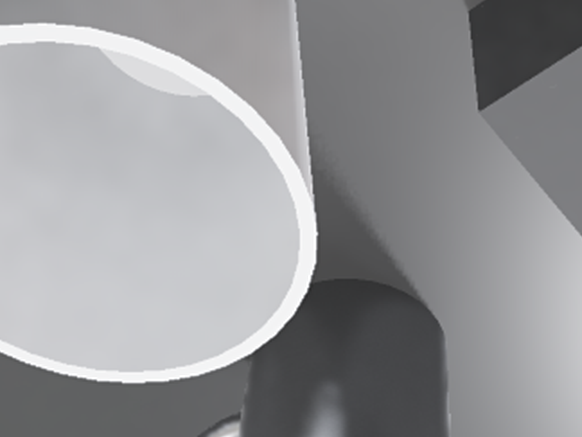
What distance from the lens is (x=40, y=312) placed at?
0.699 feet

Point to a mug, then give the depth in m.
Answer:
(331, 430), 0.263 m

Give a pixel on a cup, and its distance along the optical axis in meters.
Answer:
[108,151], 0.250 meters

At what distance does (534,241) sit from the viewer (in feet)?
0.97

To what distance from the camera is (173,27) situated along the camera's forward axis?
169 mm

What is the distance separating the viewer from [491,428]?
1.149ft
